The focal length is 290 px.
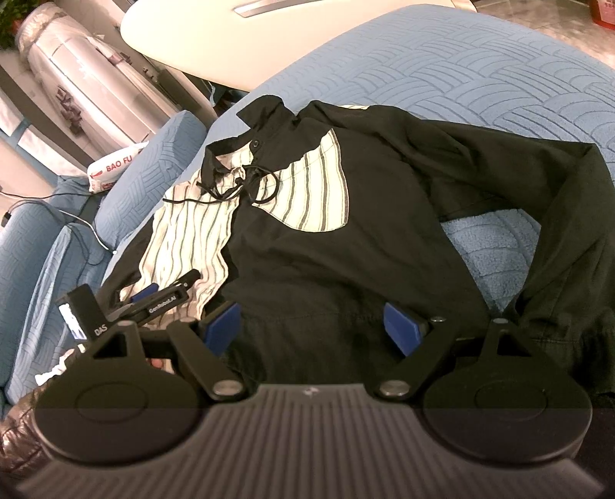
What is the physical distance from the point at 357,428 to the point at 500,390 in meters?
0.034

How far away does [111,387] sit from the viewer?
4.9 cm

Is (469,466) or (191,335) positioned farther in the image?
(191,335)

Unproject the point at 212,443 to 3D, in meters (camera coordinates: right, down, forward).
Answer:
(-0.019, 0.035, 0.042)

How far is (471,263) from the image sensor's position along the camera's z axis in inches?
7.36

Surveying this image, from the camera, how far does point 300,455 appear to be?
4.2 centimetres

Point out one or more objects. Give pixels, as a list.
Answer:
- long black sleeve (557, 238)

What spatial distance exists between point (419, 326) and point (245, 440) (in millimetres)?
74

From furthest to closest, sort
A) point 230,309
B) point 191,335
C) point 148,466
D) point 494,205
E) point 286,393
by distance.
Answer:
point 494,205 > point 230,309 > point 191,335 > point 286,393 > point 148,466

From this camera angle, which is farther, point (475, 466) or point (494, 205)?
point (494, 205)

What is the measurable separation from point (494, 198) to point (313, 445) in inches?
8.75

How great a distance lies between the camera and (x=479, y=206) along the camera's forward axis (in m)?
0.201

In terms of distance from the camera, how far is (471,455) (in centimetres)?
3.7

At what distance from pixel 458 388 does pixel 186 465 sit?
0.191 feet

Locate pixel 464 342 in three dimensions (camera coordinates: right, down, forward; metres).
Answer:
(0.046, 0.028, 0.078)

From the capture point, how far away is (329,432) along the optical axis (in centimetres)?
4.7

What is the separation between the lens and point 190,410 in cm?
4.7

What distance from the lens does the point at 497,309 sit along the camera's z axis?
161 millimetres
